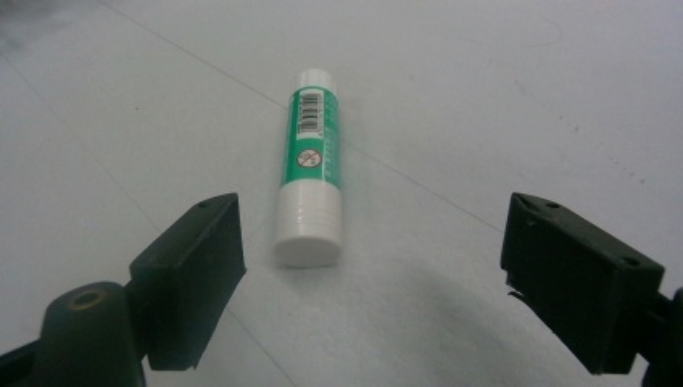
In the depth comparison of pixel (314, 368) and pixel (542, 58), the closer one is pixel (314, 368).
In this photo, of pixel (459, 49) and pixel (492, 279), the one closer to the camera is pixel (492, 279).
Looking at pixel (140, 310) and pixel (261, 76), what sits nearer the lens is pixel (140, 310).
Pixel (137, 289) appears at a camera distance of 2.5 inches.
